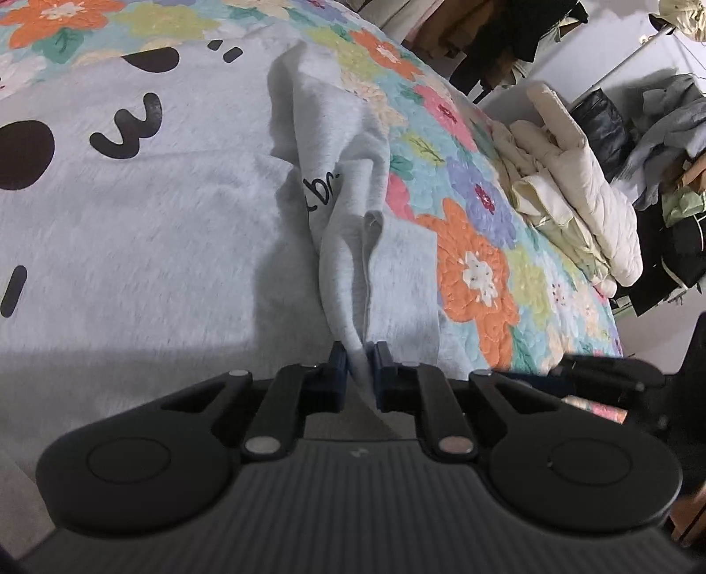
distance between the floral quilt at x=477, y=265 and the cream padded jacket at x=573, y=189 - 34.9 cm
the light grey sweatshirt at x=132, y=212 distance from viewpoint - 15.2 cm
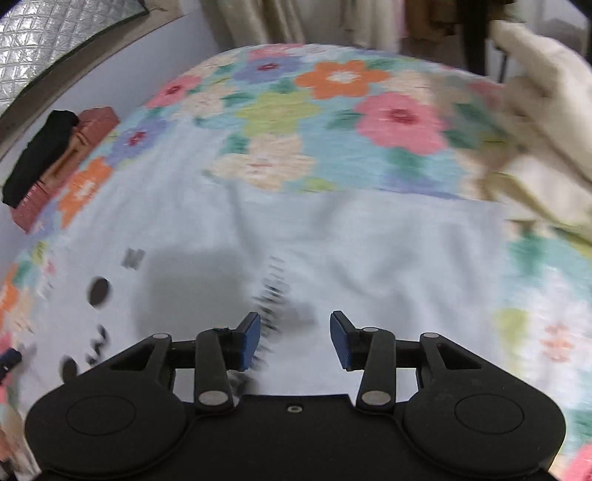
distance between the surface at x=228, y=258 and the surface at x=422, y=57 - 85.5 cm
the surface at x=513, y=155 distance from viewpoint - 29.0 cm
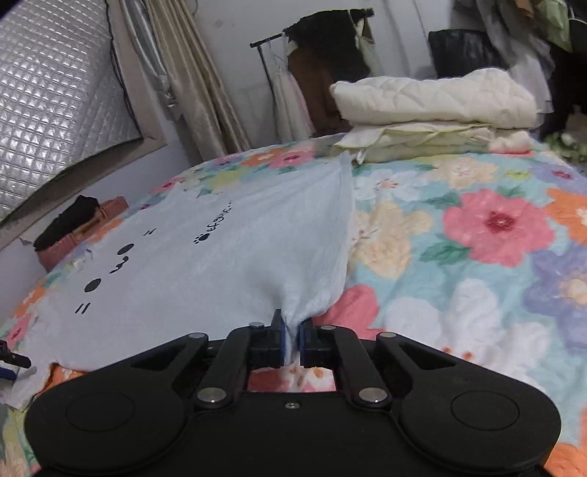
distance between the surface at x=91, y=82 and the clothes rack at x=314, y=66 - 111.5 cm
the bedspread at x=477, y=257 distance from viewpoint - 24.6 cm
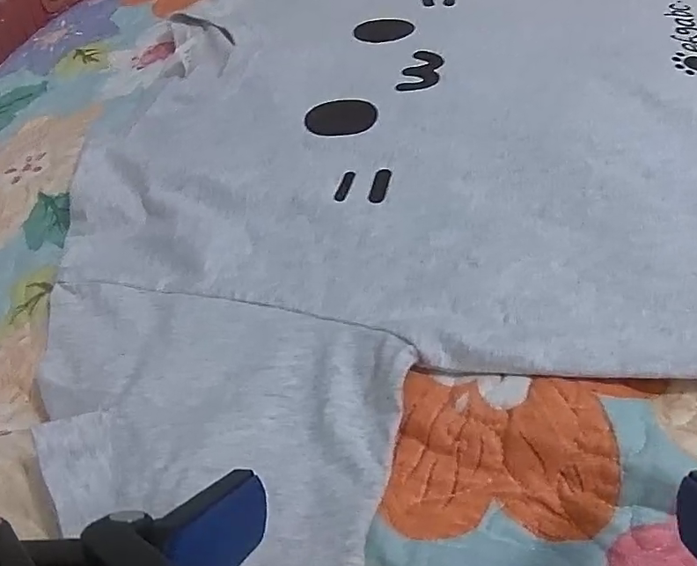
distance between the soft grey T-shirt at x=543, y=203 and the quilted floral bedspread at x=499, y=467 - 17.3 cm
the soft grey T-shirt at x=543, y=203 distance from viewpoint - 37.5 cm
